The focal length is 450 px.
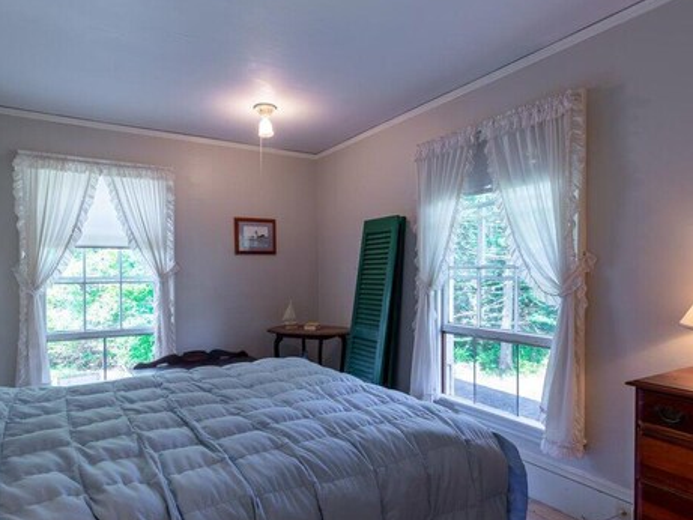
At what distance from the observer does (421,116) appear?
3.54 meters

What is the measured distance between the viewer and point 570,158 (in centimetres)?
250

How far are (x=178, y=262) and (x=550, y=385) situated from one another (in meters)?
3.05

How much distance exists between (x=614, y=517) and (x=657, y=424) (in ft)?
2.74

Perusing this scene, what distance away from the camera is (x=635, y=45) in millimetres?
2361

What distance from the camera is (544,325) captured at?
273 cm

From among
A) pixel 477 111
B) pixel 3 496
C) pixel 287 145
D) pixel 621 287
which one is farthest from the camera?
pixel 287 145

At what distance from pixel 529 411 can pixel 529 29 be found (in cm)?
217

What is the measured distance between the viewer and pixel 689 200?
7.11ft

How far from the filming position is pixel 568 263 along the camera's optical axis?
2.46 meters

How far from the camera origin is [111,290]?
3658 mm

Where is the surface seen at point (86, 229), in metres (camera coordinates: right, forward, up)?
(-2.15, 3.53, 0.25)

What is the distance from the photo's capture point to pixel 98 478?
1.11 m

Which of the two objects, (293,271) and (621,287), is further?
(293,271)

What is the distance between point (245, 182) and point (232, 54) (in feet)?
6.07

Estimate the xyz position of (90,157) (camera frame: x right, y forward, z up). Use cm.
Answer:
(-211, 356, 85)

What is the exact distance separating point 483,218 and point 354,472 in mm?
2180

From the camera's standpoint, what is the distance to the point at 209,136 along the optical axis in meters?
4.04

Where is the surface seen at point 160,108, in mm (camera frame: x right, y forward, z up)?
(-1424, 3346, 1144)

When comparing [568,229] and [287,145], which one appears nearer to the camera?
[568,229]

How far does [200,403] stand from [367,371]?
2056 mm

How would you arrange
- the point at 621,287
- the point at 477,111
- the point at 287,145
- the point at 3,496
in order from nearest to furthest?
1. the point at 3,496
2. the point at 621,287
3. the point at 477,111
4. the point at 287,145

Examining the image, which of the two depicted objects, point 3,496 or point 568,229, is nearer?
point 3,496
